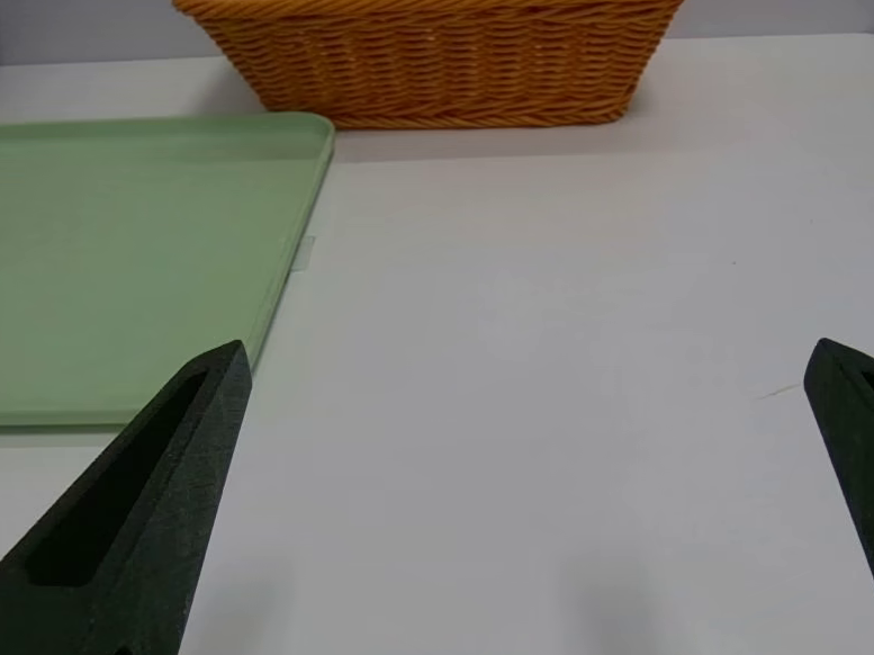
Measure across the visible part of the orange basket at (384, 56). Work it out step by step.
True size ≈ 24.4 cm
Opposite edges: (227, 56), (649, 56)
Size in the image = 649 − 227 = 422 px
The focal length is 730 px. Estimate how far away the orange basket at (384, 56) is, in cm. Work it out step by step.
Distance from the camera = focal length × true size / size in the image = 730 × 24.4 / 422 = 42.2 cm
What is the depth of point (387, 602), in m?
0.211
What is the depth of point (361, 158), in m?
0.432
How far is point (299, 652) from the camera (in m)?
0.200
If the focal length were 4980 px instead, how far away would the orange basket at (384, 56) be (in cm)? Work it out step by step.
Distance from the camera = focal length × true size / size in the image = 4980 × 24.4 / 422 = 287.9 cm
